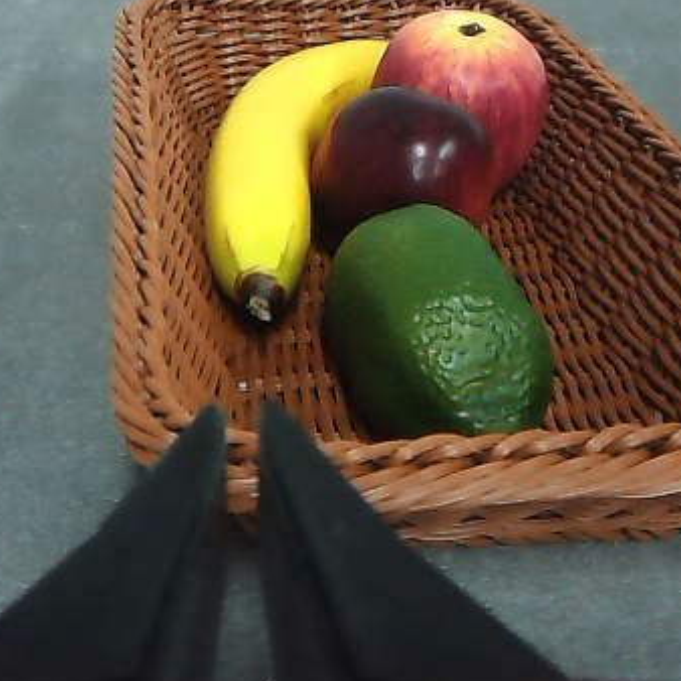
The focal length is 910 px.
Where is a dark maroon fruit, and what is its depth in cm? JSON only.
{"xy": [397, 152], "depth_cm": 30.7}
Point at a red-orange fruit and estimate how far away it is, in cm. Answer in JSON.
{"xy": [472, 73], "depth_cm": 34.5}
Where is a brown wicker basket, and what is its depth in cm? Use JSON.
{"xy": [168, 333], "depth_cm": 23.1}
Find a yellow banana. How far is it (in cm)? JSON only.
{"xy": [266, 168], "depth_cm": 31.8}
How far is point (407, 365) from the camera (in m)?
0.241
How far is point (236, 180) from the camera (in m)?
0.310
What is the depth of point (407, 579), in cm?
7.9
